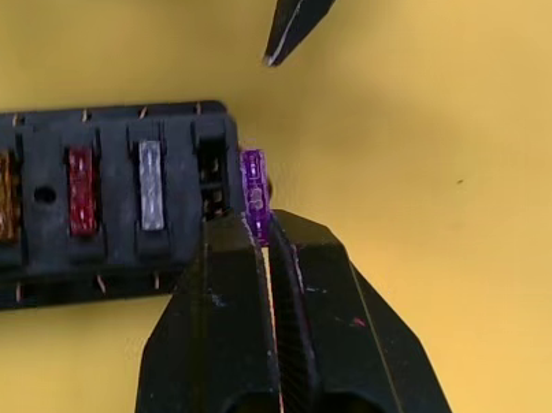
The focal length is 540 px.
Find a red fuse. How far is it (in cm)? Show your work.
Position in the image: (82, 177)
Edges: (80, 146), (83, 235)
Size in the image = √((83 − 80)² + (235 − 146)²) = 89 px
Physical size ≈ 2.1 cm
Distance from the camera = focal length × physical size / size in the image = 540 × 2.1 / 89 = 12.7 cm
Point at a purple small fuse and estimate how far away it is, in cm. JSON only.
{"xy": [254, 164], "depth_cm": 13.2}
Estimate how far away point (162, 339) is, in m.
0.067
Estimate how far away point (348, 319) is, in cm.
6.7
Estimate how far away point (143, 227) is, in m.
0.127
